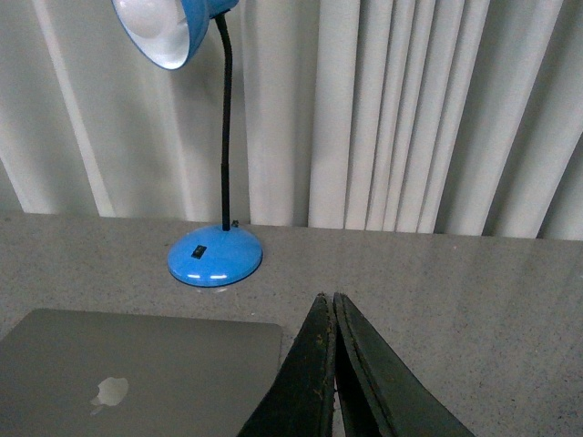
The depth of the surface at column 54, row 188 minus the depth of the surface at column 24, row 399 comes out to 12.7 inches.
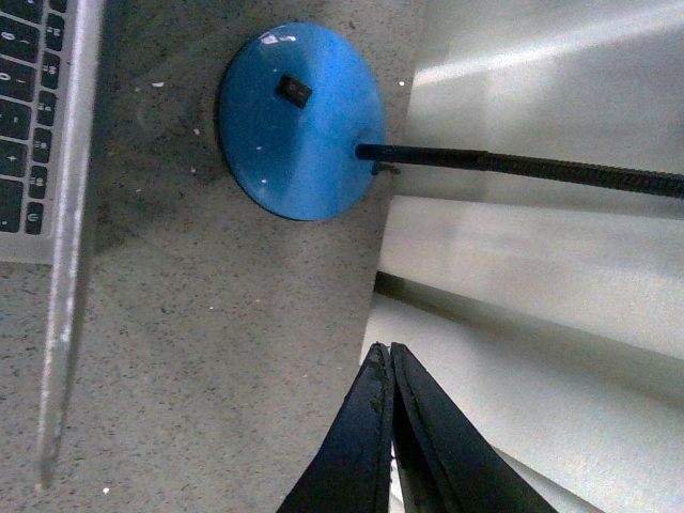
The depth of the surface at column 545, row 431 minus the depth of the surface at column 421, row 476 comes out to 7.1 inches.
